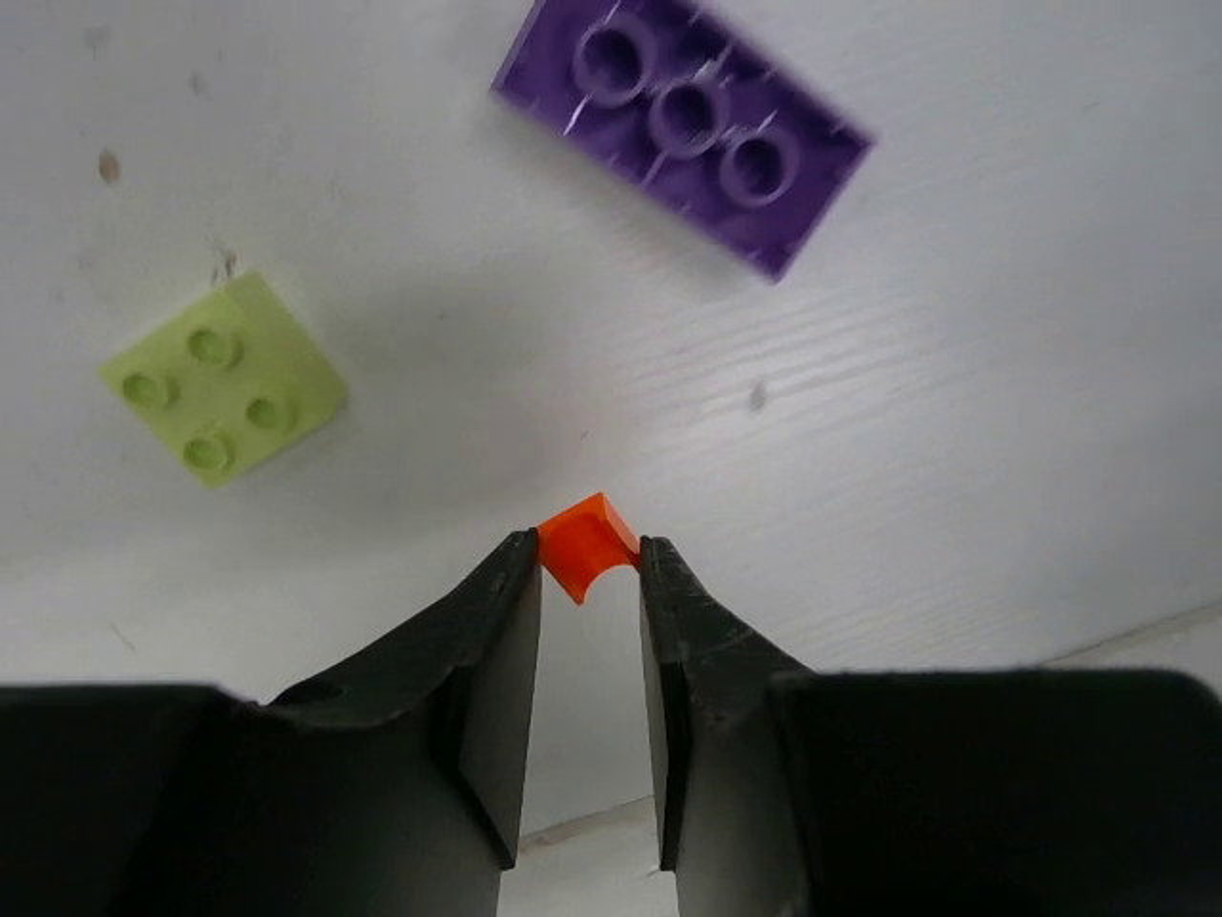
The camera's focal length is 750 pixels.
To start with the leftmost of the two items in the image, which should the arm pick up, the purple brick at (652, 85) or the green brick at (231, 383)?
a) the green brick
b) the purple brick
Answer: a) the green brick
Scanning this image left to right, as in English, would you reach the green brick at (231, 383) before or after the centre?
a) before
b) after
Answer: a) before
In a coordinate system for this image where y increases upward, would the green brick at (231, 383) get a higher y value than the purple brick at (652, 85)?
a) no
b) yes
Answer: a) no
